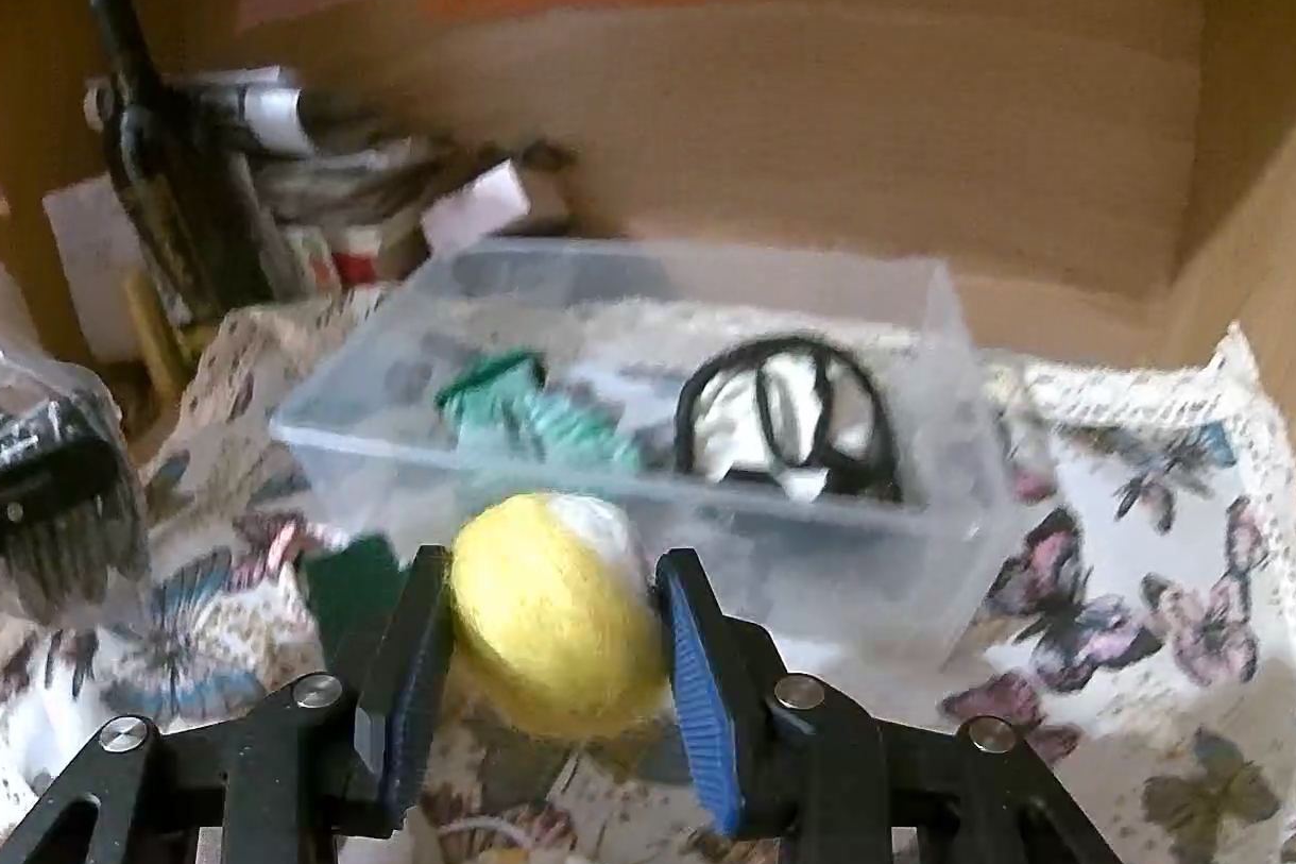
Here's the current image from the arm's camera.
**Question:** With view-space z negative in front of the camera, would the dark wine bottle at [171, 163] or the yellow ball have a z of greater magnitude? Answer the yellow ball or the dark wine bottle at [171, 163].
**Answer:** the dark wine bottle

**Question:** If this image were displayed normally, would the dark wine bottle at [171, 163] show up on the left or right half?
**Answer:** left

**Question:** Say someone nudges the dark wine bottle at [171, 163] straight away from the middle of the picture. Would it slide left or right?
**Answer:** left

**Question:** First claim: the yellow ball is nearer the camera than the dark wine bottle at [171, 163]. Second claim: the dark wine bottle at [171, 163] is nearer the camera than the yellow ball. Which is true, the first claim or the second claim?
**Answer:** the first claim

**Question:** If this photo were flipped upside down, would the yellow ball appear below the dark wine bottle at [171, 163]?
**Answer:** no

